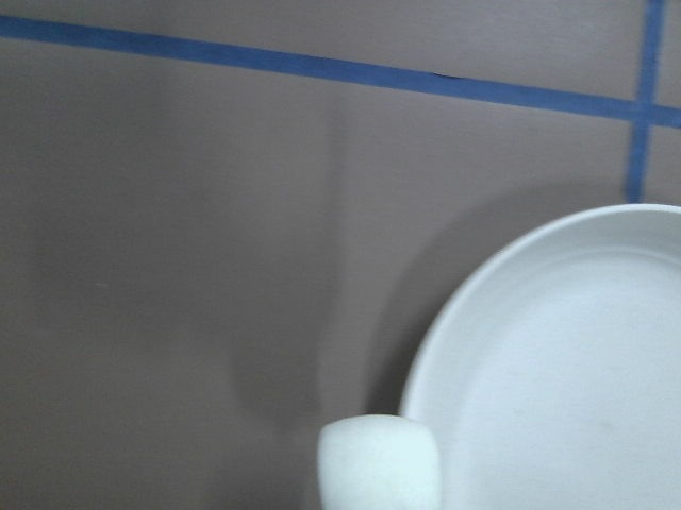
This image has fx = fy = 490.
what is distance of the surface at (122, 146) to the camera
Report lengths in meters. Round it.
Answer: The surface at (122, 146) sits about 0.23 m away.
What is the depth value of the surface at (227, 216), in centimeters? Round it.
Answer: Around 23 cm.
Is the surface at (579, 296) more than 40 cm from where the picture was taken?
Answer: No.
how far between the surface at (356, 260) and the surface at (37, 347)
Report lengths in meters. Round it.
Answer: roughly 0.15 m
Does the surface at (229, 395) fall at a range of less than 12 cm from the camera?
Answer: No.
